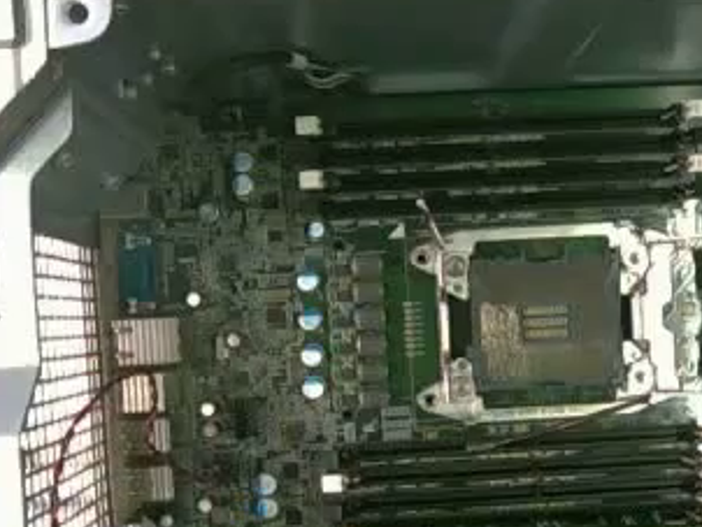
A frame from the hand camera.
Find the real distance, not the image one, between the surface at 138,453 and the CPU socket near 535,321.
A) 61 mm
B) 256 mm
C) 159 mm
D) 99 mm
C
Is the surface at 535,40 or the CPU socket near 535,321 the nearer one?
A) the surface at 535,40
B) the CPU socket near 535,321
A
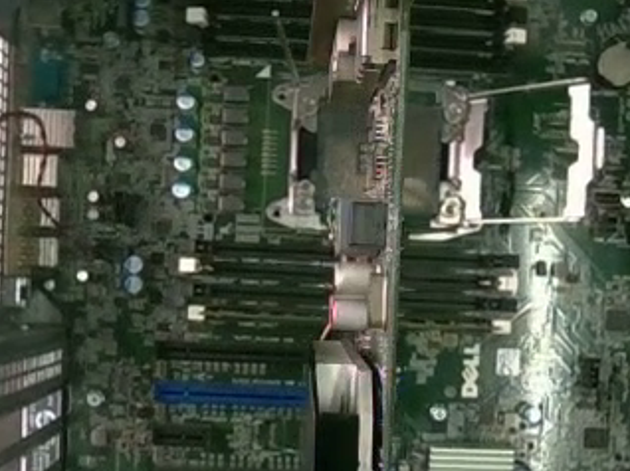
Find the real distance, not the image one, between the surface at 127,301 and the surface at 512,181.
A) 97 mm
B) 193 mm
B
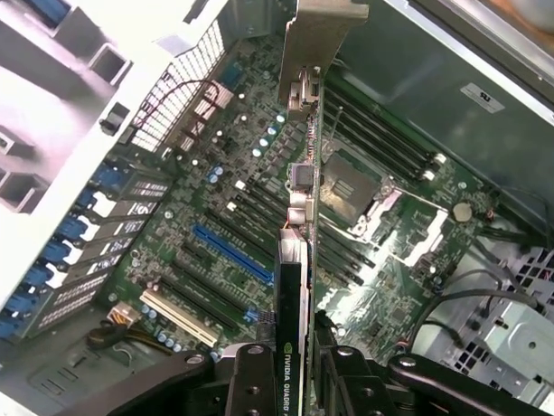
Find the real distance, not the image one, between the surface at 277,320 and the gpu near 293,290.
13 mm
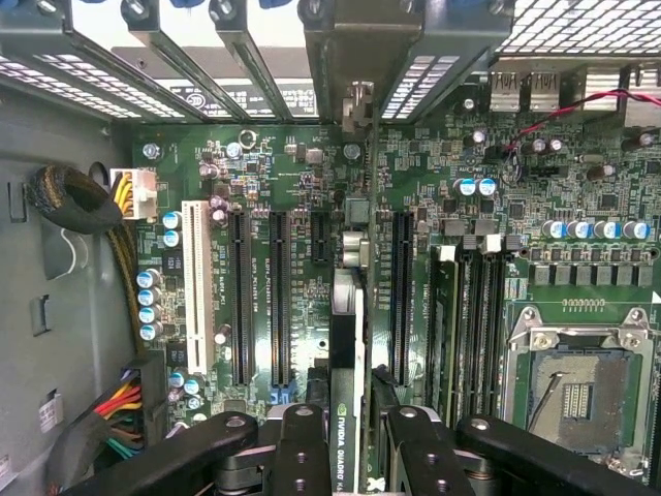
Find the real distance, not the image one, between the surface at 524,147 and the motherboard near 310,196.
A) 173 mm
B) 107 mm
C) 280 mm
B
